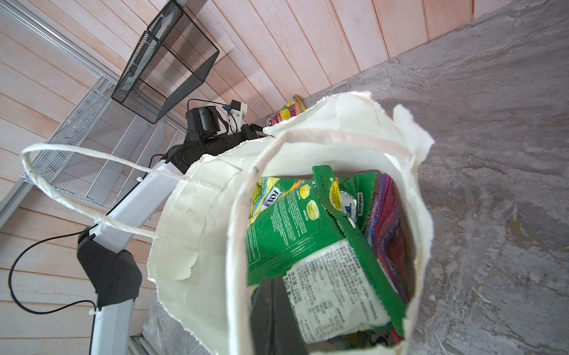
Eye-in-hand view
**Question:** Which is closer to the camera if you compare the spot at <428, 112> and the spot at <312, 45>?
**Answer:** The spot at <428, 112>

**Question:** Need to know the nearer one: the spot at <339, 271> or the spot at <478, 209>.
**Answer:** The spot at <339, 271>

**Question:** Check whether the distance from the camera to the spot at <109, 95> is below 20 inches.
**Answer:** No

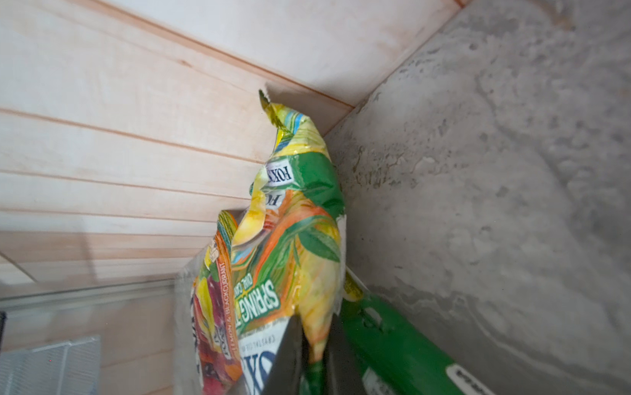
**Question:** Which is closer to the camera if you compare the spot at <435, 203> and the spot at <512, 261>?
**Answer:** The spot at <512, 261>

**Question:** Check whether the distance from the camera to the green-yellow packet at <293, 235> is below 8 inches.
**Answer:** Yes

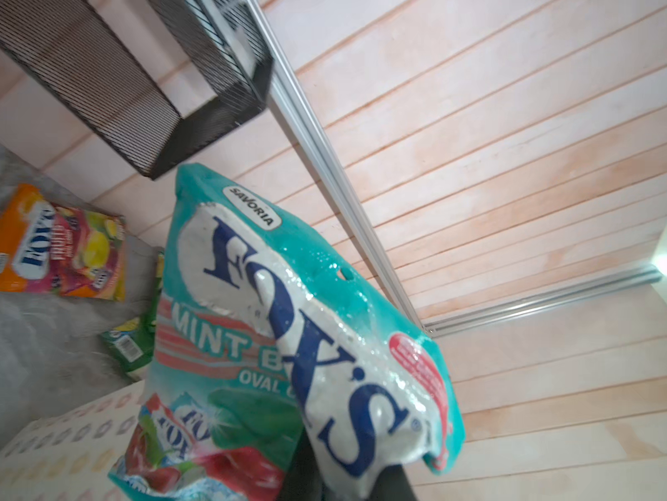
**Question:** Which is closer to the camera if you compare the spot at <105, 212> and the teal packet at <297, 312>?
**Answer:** The teal packet at <297, 312>

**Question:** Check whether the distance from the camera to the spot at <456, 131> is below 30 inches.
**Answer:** Yes

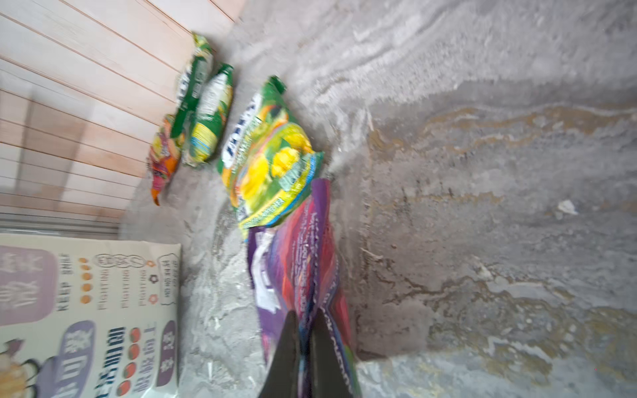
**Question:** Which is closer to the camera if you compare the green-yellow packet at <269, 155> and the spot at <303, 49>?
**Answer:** The green-yellow packet at <269, 155>

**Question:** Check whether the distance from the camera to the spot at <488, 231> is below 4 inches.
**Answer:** No

